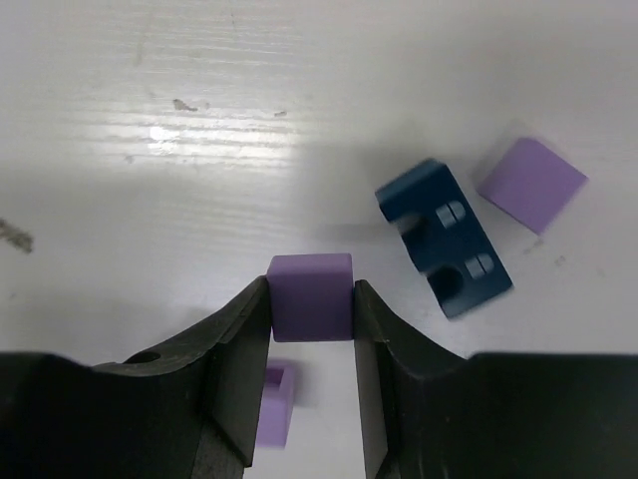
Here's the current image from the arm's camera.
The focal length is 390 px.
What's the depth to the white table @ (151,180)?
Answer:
0.182 m or so.
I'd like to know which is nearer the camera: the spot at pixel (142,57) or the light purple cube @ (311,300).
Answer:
Closer: the light purple cube @ (311,300)
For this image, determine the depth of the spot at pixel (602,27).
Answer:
It's roughly 0.153 m from the lens.
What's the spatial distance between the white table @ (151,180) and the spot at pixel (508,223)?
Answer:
The distance is about 0.167 m.
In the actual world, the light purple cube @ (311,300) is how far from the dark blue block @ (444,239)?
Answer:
It's about 0.057 m.
